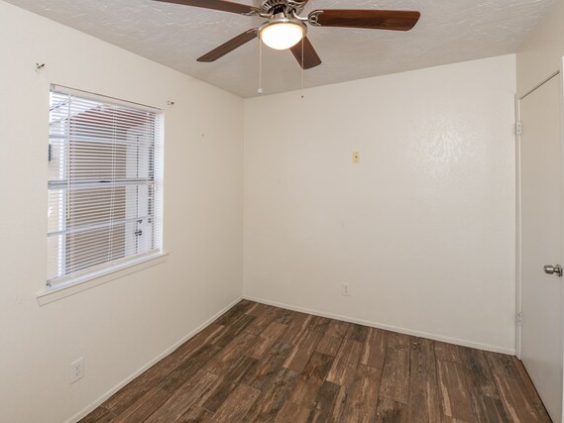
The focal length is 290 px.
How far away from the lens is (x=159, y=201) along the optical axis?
2.43 metres

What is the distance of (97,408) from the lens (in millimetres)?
1892

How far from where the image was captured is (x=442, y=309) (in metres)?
2.76

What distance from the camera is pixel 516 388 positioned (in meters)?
2.15

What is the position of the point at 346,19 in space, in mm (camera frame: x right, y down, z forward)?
(275, -827, 1268)

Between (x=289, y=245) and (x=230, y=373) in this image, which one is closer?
(x=230, y=373)

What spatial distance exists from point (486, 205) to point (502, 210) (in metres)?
0.12

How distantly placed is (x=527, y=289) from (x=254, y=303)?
259 cm

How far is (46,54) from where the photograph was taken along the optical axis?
1.62m

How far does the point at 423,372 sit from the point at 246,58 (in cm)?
286

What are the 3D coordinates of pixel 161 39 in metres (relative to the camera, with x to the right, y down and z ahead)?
(-0.83, -1.18, 1.96)

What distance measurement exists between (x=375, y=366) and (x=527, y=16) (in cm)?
261

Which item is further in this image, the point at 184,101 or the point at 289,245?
the point at 289,245

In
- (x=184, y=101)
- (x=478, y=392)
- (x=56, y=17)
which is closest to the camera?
(x=56, y=17)

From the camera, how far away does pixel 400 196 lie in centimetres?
284

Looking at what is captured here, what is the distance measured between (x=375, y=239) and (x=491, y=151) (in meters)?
1.21

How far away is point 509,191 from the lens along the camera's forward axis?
249 cm

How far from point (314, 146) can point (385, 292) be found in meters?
1.68

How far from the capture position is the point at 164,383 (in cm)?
214

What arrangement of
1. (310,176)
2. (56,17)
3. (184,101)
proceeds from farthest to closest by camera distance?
(310,176)
(184,101)
(56,17)

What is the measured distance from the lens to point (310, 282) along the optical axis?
130 inches

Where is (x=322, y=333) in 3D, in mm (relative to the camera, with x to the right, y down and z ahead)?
(396, 1201, 2899)

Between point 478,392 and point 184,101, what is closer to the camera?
point 478,392
